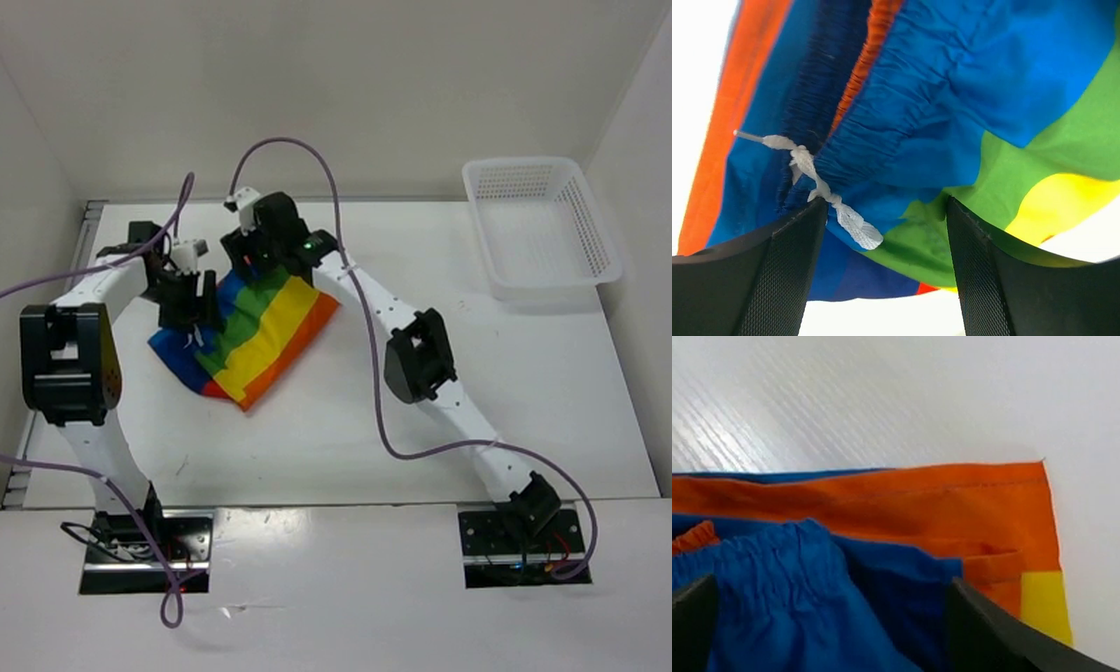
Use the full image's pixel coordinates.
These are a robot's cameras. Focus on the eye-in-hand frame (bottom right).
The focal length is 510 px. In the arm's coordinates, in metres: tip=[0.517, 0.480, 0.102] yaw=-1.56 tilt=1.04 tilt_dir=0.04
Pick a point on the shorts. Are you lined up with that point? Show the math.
Shorts: at (799, 643)
Going straight down, the gripper lands at: (838, 591)
Gap right in the image ≈ -0.013 m
Gap up in the image ≈ -0.018 m
Image right, in the arm's axes = (cos(yaw), sin(yaw)) = (cos(-1.56), sin(-1.56)) = (0.011, -1.000)
Image up, in the arm's axes = (-sin(yaw), cos(yaw)) = (1.000, 0.011)
Move = gap right * image right + gap up * image up = -0.013 * (0.011, -1.000) + (-0.018) * (1.000, 0.011) = (-0.018, 0.013) m
New position = tip + move = (0.517, 0.480) + (-0.018, 0.013) = (0.499, 0.493) m
Distance to move = sqrt((-0.018)^2 + 0.013^2) = 0.022 m
Lined up (within 0.02 m)? 0.022 >= 0.02, so no
